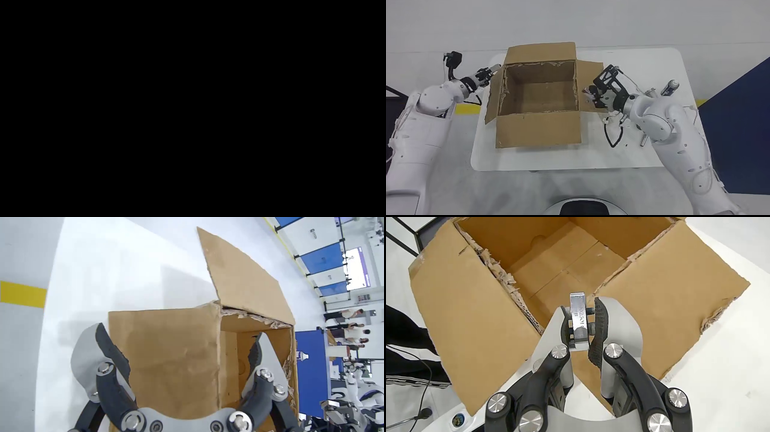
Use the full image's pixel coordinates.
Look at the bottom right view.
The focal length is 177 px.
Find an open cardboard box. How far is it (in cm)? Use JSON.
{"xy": [670, 289], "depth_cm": 20.9}
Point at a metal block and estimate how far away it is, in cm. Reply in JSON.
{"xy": [578, 321], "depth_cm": 11.6}
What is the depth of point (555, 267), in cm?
42.4
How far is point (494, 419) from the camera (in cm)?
6.3
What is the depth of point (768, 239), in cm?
117.5
